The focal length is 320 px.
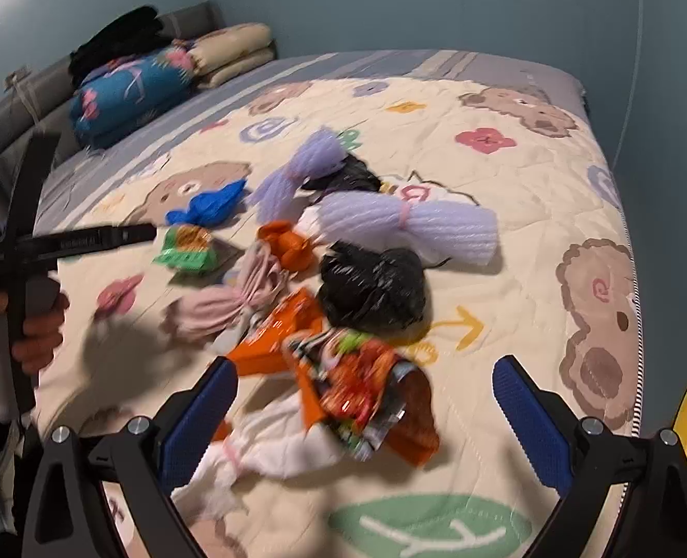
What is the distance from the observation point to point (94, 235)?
0.575 ft

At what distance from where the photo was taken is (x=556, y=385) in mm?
161

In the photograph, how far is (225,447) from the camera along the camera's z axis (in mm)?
161

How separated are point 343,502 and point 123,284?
13.53 inches

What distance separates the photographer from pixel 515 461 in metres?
0.139

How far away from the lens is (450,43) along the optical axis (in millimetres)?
1191

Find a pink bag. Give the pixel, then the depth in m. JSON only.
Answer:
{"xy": [230, 299], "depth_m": 0.250}

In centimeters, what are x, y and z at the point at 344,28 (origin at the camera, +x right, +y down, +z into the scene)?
(-2.4, -140.1, 138.5)

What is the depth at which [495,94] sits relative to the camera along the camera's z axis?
48.0cm

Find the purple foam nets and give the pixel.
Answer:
[411, 227]

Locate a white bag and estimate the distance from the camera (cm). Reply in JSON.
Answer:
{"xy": [266, 455], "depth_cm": 15.2}

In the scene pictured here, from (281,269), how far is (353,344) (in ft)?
0.531

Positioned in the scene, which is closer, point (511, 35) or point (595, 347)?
point (595, 347)

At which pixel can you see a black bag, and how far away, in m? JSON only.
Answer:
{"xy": [372, 289], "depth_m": 0.203}

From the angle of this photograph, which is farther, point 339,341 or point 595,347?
point 595,347

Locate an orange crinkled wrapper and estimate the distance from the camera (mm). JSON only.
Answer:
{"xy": [359, 387], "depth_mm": 126}

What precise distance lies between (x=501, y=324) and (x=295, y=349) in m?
0.143

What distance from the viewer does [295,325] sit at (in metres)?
0.179

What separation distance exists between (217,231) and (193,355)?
0.177m

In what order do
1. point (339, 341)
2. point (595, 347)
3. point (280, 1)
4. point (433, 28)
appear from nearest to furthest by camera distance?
point (339, 341), point (595, 347), point (433, 28), point (280, 1)

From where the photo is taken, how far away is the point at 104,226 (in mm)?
180

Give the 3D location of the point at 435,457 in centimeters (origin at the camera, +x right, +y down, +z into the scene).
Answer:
(5.0, 10.1, 15.4)
